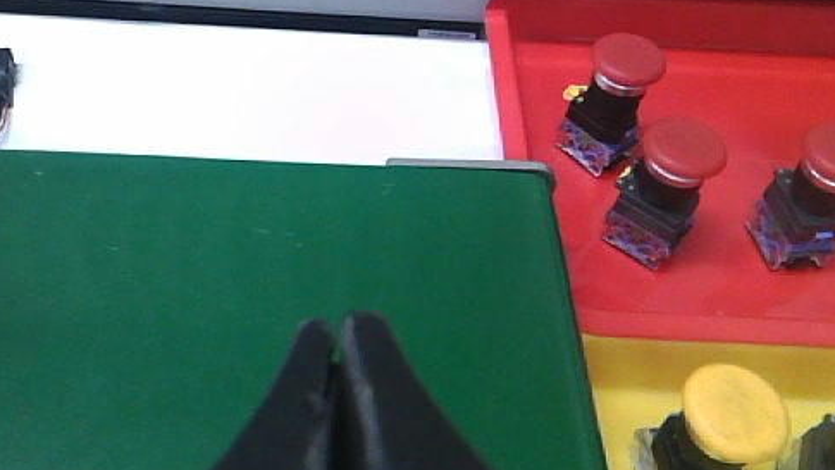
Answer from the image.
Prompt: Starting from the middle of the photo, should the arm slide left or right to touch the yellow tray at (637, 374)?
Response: right

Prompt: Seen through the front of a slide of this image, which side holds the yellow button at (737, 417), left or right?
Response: right

